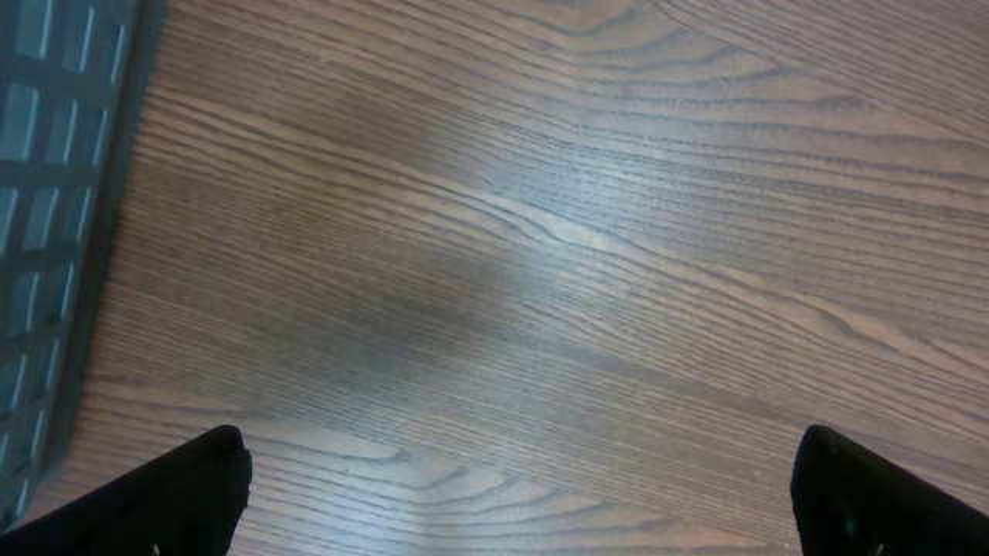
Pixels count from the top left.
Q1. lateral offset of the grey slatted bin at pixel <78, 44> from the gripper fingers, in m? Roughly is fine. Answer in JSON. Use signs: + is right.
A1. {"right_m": -0.16}

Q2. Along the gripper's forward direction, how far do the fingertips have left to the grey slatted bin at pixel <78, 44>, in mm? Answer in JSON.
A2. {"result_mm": 138}

